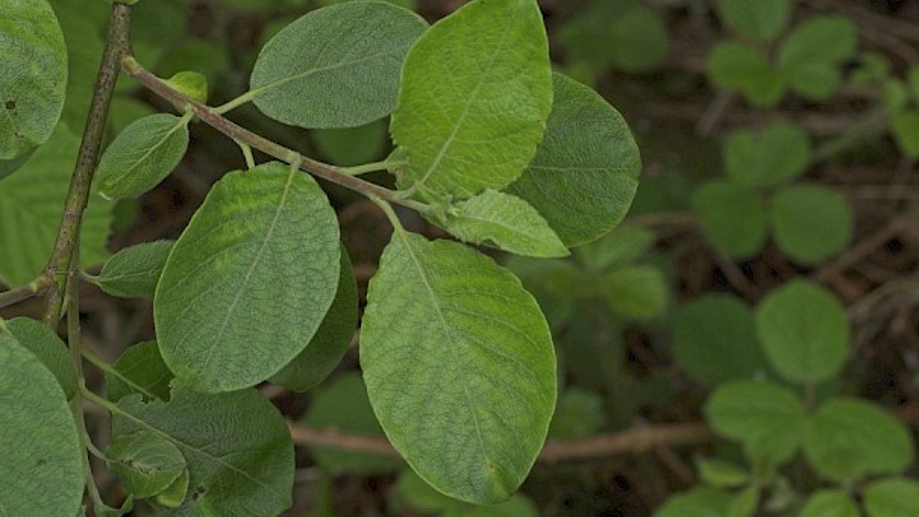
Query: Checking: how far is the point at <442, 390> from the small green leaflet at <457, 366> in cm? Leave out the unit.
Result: 0.6
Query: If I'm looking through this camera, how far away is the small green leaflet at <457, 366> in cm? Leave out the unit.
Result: 45.5
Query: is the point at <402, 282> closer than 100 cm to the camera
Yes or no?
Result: Yes
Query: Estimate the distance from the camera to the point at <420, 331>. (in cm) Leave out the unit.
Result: 45.7
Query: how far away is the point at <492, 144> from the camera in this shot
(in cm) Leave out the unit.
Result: 45.6
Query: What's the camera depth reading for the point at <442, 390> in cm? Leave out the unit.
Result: 45.4
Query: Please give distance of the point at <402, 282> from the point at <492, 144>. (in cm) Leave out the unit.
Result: 3.7
